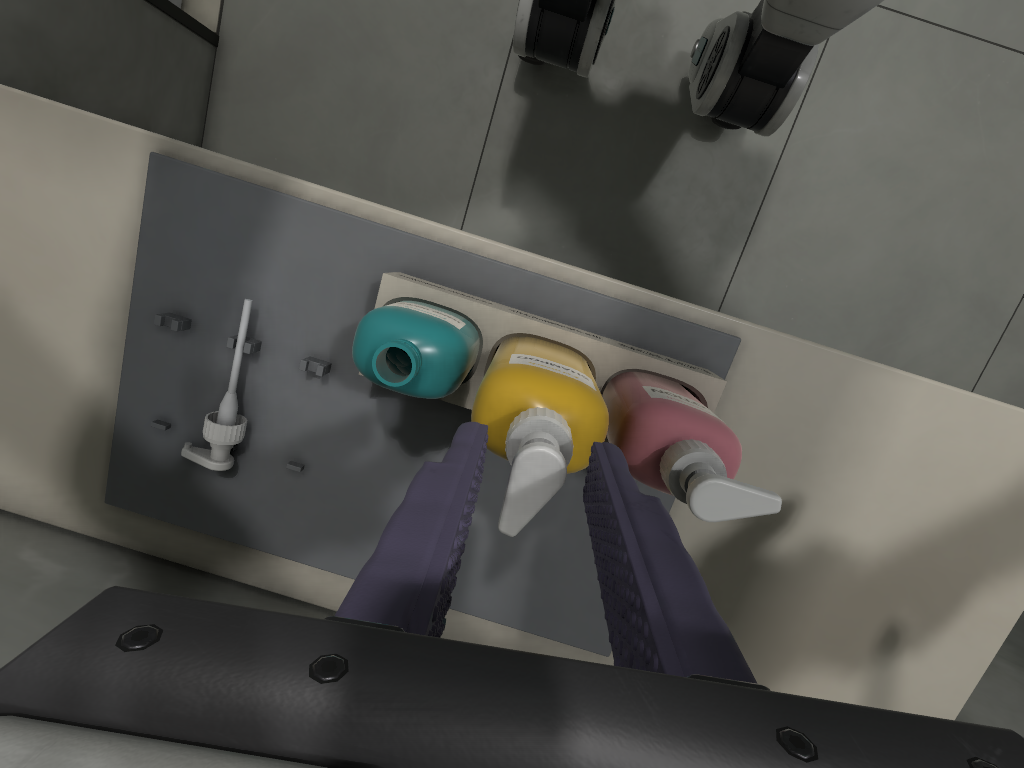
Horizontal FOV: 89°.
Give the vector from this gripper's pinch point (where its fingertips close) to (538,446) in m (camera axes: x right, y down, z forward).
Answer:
(0.000, -0.007, -0.013)

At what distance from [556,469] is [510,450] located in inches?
1.21

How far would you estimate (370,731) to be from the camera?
2.27 inches

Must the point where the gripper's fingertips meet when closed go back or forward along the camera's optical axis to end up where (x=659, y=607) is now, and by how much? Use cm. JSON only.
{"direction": "back", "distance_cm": 10.0}

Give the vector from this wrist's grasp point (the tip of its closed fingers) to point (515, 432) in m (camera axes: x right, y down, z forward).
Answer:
(-0.008, -0.010, 0.011)

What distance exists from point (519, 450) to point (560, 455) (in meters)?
0.016

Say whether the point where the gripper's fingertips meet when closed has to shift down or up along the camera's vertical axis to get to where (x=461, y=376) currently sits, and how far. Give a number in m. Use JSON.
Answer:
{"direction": "up", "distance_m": 0.035}

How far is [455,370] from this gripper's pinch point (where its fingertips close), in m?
0.108

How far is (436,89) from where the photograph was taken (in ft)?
3.594

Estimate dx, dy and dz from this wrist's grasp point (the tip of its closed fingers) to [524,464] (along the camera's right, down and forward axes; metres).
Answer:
(-0.005, 0.000, -0.012)

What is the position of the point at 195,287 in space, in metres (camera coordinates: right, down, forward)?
(-0.240, -0.073, 0.396)

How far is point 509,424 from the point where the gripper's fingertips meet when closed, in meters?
0.039

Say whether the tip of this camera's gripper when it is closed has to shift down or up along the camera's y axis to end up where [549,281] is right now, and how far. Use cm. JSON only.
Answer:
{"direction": "up", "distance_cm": 10.5}

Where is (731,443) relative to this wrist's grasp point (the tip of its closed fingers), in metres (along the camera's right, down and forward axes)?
(0.104, 0.000, 0.065)

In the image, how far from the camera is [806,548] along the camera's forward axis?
16.74 inches

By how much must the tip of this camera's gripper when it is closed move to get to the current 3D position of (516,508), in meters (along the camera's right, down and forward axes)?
(-0.008, 0.017, -0.008)

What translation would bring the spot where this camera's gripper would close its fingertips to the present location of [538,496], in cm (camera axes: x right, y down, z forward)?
(0.0, 1.2, -0.9)

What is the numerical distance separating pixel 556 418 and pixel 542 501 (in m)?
0.039

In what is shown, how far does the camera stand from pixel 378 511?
0.430 metres

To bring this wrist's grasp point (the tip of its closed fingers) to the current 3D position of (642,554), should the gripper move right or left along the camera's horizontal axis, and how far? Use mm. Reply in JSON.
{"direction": "right", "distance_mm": 21}
